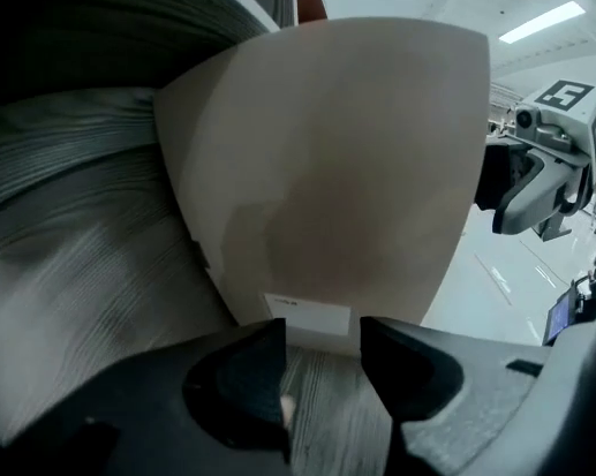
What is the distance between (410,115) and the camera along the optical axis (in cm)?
6.0

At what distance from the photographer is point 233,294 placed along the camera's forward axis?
19.0 centimetres

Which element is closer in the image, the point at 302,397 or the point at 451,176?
the point at 451,176

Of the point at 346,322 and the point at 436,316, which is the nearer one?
the point at 346,322

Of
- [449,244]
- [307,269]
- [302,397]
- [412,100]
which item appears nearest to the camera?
[412,100]

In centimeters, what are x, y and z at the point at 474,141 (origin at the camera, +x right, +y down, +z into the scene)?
(8.5, -4.8, 5.3)

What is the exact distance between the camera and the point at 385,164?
0.076 meters

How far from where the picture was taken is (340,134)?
0.251 feet

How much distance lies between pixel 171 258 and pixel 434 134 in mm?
238

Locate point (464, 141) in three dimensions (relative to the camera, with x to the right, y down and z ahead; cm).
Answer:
(7.9, -4.8, 5.5)

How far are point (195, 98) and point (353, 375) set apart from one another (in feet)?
1.059

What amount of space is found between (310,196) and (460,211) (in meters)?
0.088

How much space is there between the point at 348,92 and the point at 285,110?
0.108ft

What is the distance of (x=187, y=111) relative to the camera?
95 millimetres

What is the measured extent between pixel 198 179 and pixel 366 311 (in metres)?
0.171

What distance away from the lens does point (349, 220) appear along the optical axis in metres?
0.099

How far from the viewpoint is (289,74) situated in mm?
68

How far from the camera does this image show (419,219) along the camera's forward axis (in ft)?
0.275

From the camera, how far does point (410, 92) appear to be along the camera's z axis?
0.180 ft

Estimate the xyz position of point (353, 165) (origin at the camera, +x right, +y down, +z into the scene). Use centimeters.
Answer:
(2.8, -3.8, 8.2)

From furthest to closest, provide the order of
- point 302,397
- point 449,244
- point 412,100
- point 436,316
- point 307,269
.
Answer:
point 436,316, point 302,397, point 307,269, point 449,244, point 412,100

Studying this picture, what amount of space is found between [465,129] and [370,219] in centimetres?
7.0

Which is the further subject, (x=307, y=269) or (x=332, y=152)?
(x=307, y=269)
